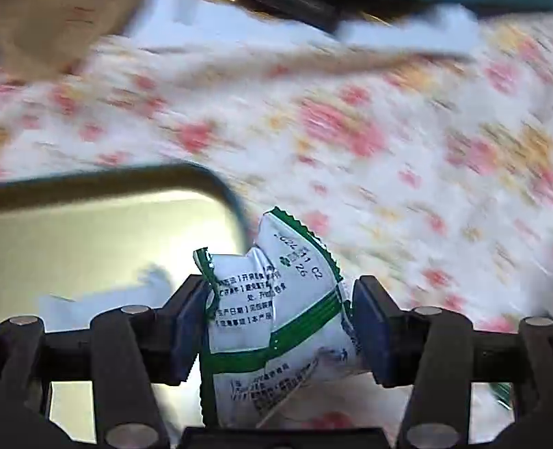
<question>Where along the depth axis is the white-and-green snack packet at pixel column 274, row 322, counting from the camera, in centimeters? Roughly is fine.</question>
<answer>14 cm</answer>
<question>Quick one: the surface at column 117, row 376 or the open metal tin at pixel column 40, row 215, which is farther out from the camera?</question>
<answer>the open metal tin at pixel column 40, row 215</answer>
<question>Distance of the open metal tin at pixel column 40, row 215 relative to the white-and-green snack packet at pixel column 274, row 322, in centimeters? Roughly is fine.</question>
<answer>21 cm</answer>
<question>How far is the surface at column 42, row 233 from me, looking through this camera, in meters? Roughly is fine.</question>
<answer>0.29 m</answer>
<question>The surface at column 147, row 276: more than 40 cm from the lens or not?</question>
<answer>no</answer>
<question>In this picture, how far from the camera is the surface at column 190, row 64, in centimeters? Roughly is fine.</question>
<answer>29 cm</answer>
